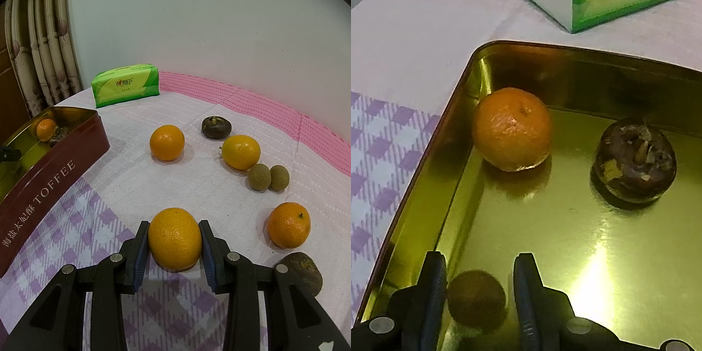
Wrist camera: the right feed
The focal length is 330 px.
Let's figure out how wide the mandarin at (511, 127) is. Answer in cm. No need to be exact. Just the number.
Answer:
4
